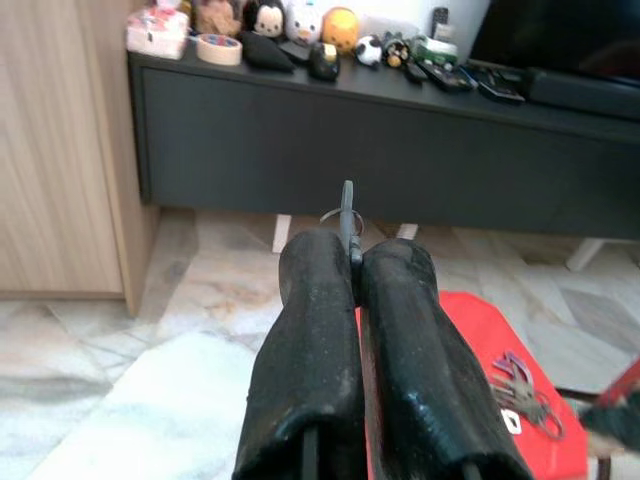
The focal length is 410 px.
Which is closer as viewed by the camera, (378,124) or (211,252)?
(378,124)

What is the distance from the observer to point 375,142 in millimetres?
951

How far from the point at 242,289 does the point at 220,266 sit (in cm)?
10.7

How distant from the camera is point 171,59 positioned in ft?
2.548

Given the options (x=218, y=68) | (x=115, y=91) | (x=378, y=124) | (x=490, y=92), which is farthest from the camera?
(x=490, y=92)

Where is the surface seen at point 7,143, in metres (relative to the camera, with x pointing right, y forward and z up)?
(-0.518, 0.662, 0.156)

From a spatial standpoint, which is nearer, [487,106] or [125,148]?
[125,148]

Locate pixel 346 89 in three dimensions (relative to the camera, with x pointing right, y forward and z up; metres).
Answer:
(0.049, 0.876, 0.322)

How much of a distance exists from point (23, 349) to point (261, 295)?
537mm

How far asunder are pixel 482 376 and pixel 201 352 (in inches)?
37.67

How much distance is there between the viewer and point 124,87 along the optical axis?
0.755m

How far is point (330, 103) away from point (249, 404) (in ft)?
2.870

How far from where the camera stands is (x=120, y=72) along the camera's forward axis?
2.390ft

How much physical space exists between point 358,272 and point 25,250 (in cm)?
92.1

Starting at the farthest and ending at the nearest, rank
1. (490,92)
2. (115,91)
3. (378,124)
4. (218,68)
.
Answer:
(490,92), (378,124), (218,68), (115,91)

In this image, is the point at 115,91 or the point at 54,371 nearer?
the point at 115,91

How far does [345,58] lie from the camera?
3.502 feet

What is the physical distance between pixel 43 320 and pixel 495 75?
1.335 meters

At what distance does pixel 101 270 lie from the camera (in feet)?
2.825

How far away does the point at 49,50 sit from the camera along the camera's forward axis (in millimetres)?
586

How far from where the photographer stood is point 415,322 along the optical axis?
6.5 centimetres

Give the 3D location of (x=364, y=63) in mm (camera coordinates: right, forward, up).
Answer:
(107, 1062, 459)

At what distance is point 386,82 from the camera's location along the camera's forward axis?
0.978 m
